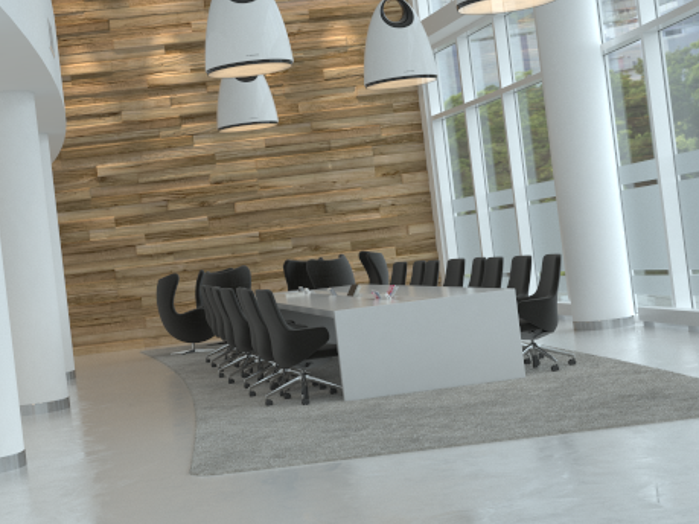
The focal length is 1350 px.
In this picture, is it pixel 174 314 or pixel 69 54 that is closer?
pixel 174 314

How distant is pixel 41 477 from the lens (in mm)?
8552

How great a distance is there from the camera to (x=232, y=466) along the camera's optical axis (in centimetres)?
806

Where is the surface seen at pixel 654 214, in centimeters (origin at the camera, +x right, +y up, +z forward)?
(336, 54, 1522)

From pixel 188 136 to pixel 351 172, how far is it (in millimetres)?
2748

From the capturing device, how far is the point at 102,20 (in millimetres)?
21676

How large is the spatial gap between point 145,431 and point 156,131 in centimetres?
1204

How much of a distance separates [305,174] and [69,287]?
4263 mm

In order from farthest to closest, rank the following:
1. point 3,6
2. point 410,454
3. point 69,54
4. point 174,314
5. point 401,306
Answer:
point 69,54 > point 174,314 > point 401,306 > point 3,6 > point 410,454

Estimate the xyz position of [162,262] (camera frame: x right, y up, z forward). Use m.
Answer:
(-3.05, -0.01, 21.80)

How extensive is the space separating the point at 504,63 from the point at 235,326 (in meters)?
7.44

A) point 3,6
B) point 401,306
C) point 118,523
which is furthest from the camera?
point 401,306

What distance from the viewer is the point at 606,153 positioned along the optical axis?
50.0 ft

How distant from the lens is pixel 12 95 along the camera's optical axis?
1273cm

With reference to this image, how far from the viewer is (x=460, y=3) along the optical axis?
11185mm

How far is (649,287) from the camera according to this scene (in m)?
15.6

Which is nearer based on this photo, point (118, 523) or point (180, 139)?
point (118, 523)

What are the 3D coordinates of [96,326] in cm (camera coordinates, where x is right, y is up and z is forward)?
(-409, -105, 2165)

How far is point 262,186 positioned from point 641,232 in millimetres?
8064

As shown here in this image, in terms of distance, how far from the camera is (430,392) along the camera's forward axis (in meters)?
10.8

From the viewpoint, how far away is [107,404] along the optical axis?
42.4 ft

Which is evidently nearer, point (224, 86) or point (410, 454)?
point (410, 454)

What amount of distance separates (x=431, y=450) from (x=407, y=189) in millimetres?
14655
